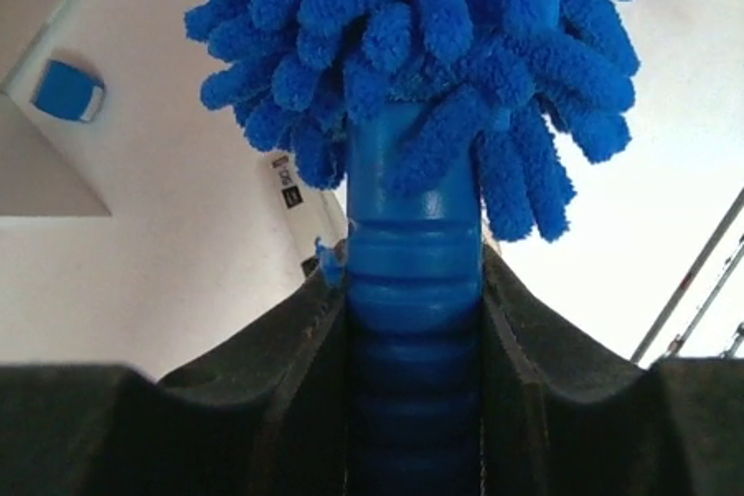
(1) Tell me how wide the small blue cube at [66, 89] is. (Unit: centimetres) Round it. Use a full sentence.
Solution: The small blue cube at [66, 89] is roughly 5 centimetres across.
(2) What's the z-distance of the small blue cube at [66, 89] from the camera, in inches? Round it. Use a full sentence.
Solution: The z-distance from the camera to the small blue cube at [66, 89] is 20 inches.
